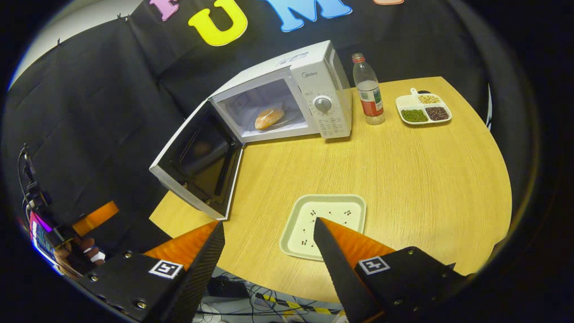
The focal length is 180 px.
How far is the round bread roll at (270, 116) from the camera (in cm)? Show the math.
Physical size ≈ 10.7 cm
Edge pixels: (254, 125), (282, 110)
Size in pixels = √((282 - 254)² + (125 - 110)²) = 32 px
Depth = focal length · physical size / size in pixels = 180 · 10.7 / 32 = 60.2 cm
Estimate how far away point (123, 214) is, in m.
0.76
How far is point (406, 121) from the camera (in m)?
0.34
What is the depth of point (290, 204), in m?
0.36
